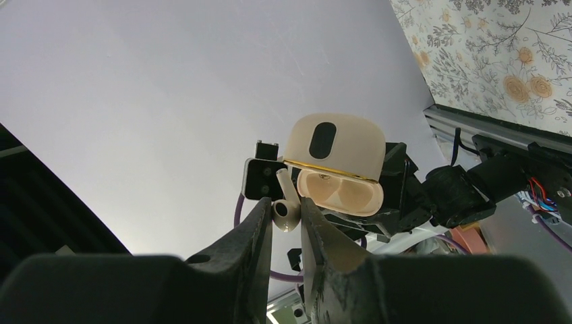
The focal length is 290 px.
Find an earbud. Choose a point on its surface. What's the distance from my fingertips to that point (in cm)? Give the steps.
Where the fingertips would meet: pixel (287, 201), depth ≈ 14.9 cm
Earbud: pixel (284, 206), depth ≈ 13.9 cm
Ahead = object depth - fingertip depth = 13.9 - 14.9 = -1.0 cm
Right of the fingertips ≈ -0.1 cm
Down from the fingertips ≈ 0.1 cm
Distance = √(ahead² + right² + down²) = √((-1.0)² + (-0.1)² + 0.1²) = 1.0 cm
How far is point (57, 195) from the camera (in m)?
1.965
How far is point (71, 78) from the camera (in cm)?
70.1
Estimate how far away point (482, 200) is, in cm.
41.3
